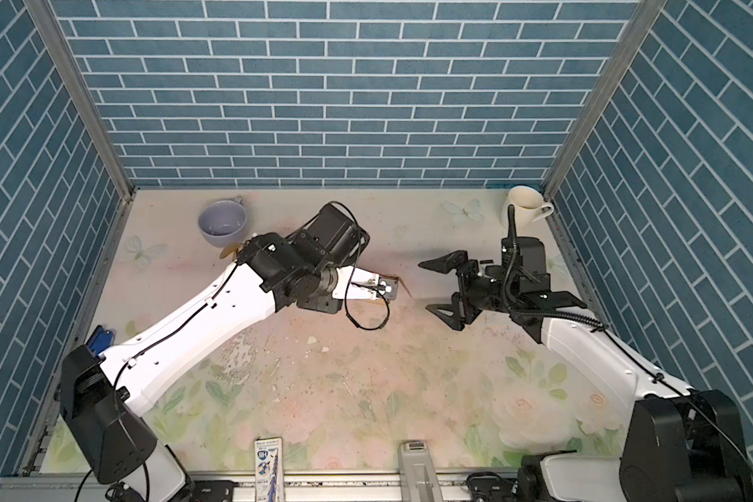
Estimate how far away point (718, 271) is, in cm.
74.4
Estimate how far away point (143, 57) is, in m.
0.981
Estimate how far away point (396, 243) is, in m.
1.136
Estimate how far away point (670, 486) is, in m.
0.427
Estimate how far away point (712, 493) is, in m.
0.425
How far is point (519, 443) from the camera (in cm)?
82.1
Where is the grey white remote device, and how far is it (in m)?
(422, 498), 0.719 m
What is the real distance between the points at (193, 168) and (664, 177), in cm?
108.5
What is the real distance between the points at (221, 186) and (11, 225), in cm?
56.0
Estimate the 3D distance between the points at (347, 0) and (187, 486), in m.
0.900
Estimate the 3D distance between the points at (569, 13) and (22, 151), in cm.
111.9
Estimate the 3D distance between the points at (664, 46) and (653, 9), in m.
0.078
